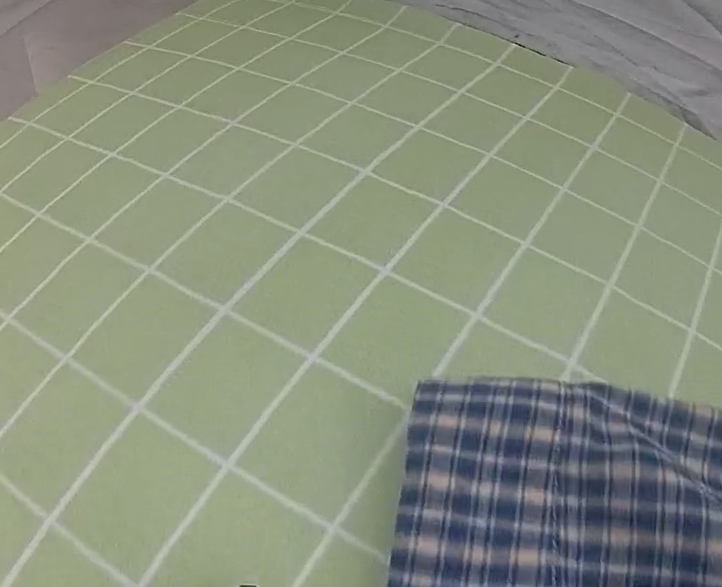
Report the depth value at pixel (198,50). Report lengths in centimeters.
36.2 centimeters
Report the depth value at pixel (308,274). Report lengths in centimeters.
23.8 centimeters
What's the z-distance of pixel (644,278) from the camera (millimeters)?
247 millimeters
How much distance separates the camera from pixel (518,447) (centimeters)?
17.1 centimeters
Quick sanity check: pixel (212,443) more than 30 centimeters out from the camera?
No
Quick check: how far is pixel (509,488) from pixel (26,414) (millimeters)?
165 millimeters
